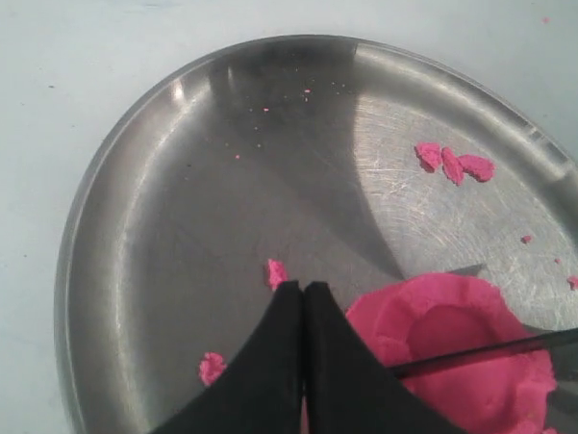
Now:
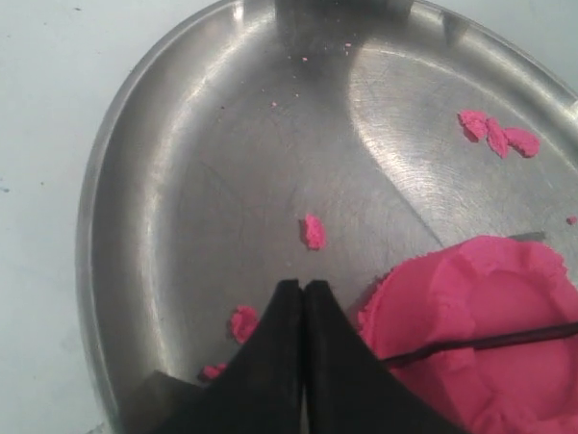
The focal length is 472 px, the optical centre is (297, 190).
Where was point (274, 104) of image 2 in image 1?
[238, 156]
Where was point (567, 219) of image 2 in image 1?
[522, 239]
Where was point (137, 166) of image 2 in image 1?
[108, 232]
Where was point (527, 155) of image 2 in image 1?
[482, 180]
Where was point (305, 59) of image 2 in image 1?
[266, 109]
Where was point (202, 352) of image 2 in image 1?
[173, 399]
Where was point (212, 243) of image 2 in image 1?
[181, 295]
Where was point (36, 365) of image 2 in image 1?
[25, 421]
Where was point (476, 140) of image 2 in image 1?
[432, 170]
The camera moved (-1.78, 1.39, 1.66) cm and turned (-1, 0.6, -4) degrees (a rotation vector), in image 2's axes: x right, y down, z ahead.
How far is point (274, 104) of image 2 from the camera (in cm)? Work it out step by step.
Match in image 1: (238, 156)
Lens distortion: small
Without the rotation = (238, 156) rotated by (1, -0.6, 4) degrees = (236, 143)
Shift in y = 143 − 104 = 39 px
Pixels from centre = 143 − 190 = -47 px
Depth = (focal length × move down − pixels from centre × move ahead) ÷ shift = (472 × 1.39 − (-47) × 1.66) ÷ 39 = (656.08 − (-78.02)) ÷ 39 = 734.1 ÷ 39 = 18.8 cm
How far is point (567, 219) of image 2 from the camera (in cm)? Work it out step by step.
Match in image 1: (522, 239)
Lens distortion: small
Without the rotation = (522, 239) rotated by (1, -0.6, 4) degrees = (512, 246)
Shift in x = 512 − 567 = -55 px
Pixels from centre = 512 − 297 = 215 px
Depth = (focal length × move right − pixels from centre × move ahead) ÷ shift = (472 × (-1.78) − 215 × 1.66) ÷ (-55) = (-840.16 − 356.9) ÷ (-55) = -1197.06 ÷ (-55) = 21.8 cm
